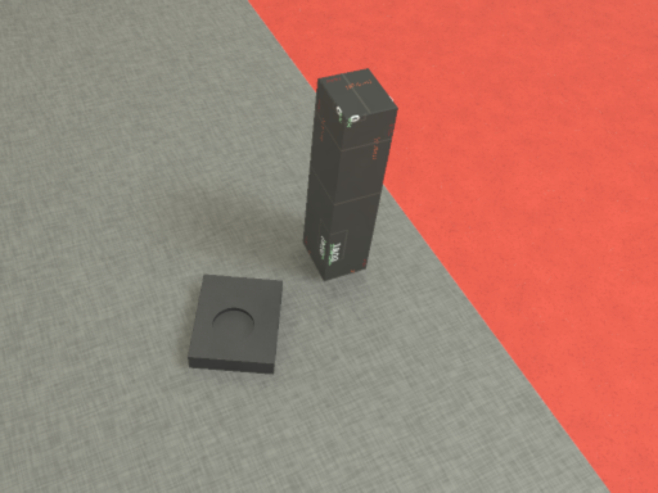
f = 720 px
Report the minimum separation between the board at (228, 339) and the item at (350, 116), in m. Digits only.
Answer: 0.038
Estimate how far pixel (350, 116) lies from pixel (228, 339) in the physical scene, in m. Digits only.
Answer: 0.204
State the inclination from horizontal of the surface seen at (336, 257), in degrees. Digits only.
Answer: 90
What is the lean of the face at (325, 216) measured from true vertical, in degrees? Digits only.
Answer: 0
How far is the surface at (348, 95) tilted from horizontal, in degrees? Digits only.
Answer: 0
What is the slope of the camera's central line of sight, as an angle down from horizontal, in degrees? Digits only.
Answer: 49
